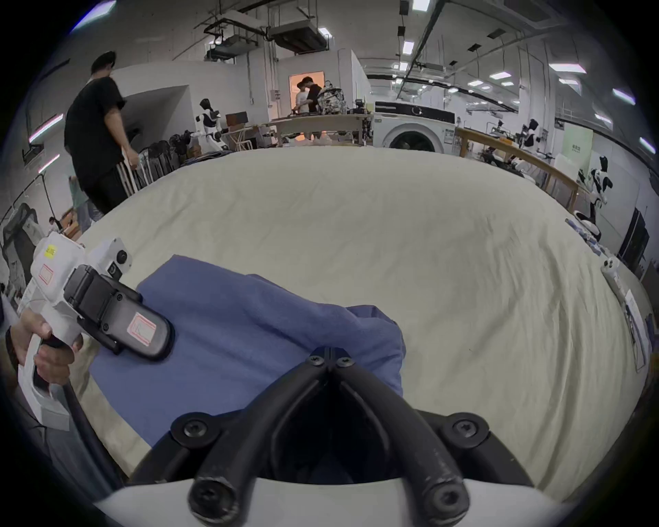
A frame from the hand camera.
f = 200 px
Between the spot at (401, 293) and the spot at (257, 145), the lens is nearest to the spot at (401, 293).
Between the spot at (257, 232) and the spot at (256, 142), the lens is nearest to the spot at (257, 232).
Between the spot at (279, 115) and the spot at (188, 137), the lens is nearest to the spot at (188, 137).
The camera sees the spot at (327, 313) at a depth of 0.5 feet.
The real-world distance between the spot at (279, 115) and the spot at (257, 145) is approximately 4.8 feet.
